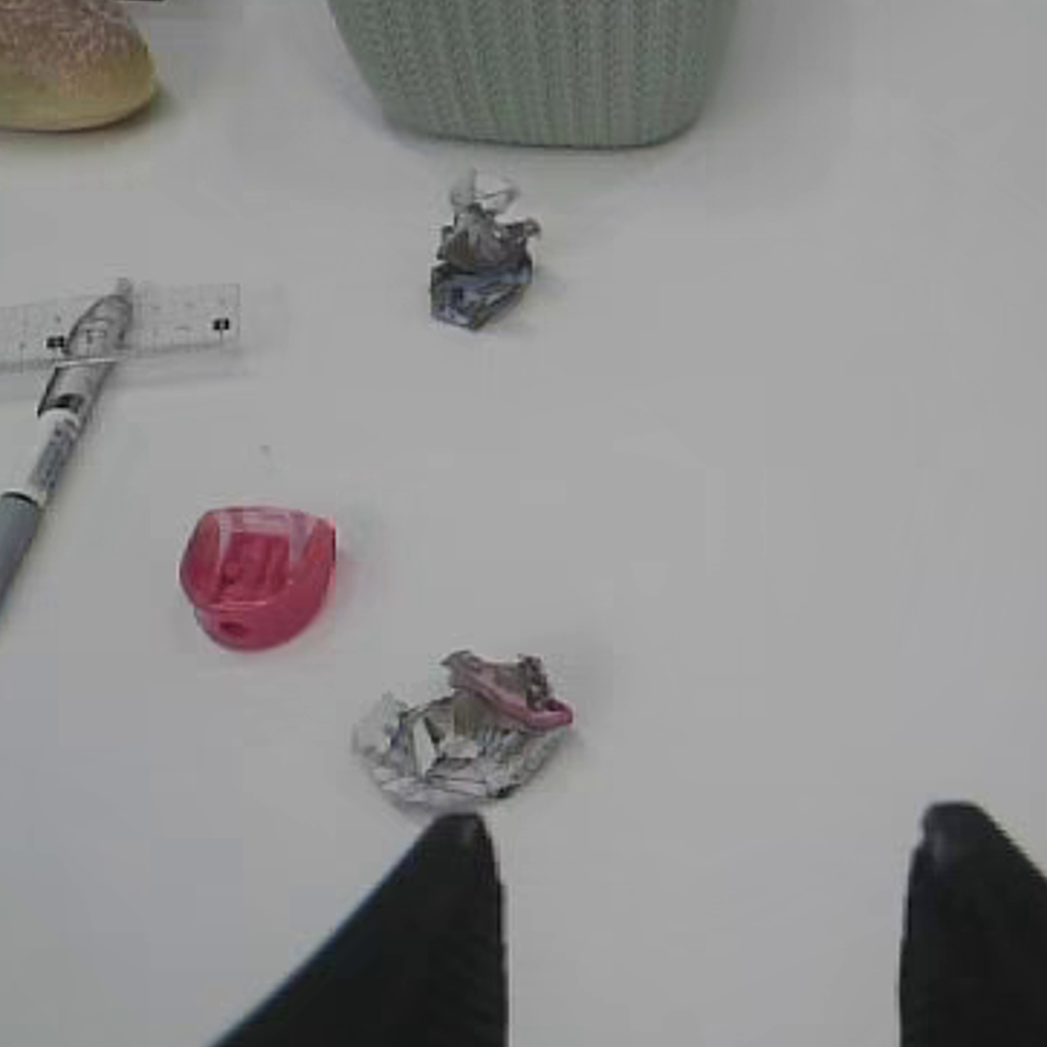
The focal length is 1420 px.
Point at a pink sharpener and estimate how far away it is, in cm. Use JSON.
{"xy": [258, 562], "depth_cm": 38.9}
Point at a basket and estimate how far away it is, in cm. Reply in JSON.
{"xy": [574, 30], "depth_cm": 47.2}
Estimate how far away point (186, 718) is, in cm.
37.9
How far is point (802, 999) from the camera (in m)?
0.337
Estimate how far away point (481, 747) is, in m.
0.356
